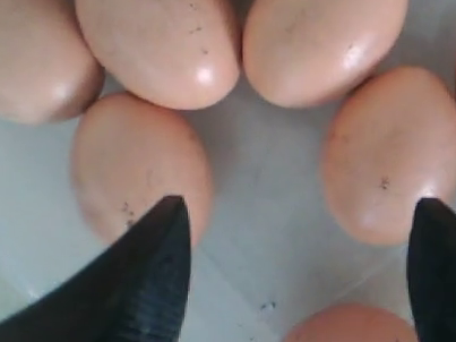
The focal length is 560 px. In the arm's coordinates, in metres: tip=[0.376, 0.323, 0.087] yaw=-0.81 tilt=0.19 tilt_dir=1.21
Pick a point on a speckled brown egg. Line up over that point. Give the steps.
Speckled brown egg: at (138, 153)
Going straight down, the gripper lands at: (314, 167)
Error right in the picture ≈ -0.050 m
Error up in the picture ≈ 0.004 m
Picture right, in the arm's axes = (cos(yaw), sin(yaw)) = (cos(-0.81), sin(-0.81)) = (0.689, -0.724)
Picture up, in the arm's axes = (-sin(yaw), cos(yaw)) = (0.724, 0.689)
Move = error right * picture right + error up * picture up = -0.050 * (0.689, -0.724) + 0.004 * (0.724, 0.689) = (-0.032, 0.039) m
New position = tip + move = (0.376, 0.323) + (-0.032, 0.039) = (0.344, 0.362) m
Distance to move = sqrt((-0.032)^2 + 0.039^2) = 0.050 m
Lined up before moving (within 0.02 m)? 0.050 >= 0.02, so no
